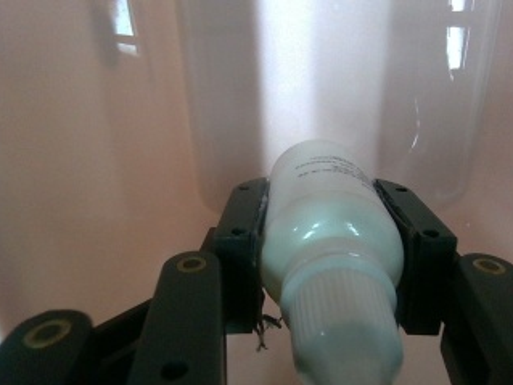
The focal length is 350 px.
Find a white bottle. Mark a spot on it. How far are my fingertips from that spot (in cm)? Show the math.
Where the fingertips would meet: at (311, 213), depth ≈ 11.2 cm
White bottle: at (333, 247), depth ≈ 7.0 cm
Ahead = object depth - fingertip depth = 7.0 - 11.2 = -4.2 cm
Right of the fingertips ≈ 0.1 cm
Down from the fingertips ≈ 0.4 cm
Straight-line distance = sqrt(ahead^2 + right^2 + down^2) = sqrt((-4.2)^2 + 0.1^2 + 0.4^2) = 4.2 cm
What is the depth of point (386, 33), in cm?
15.6
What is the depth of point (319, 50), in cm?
16.0
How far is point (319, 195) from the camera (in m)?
0.078
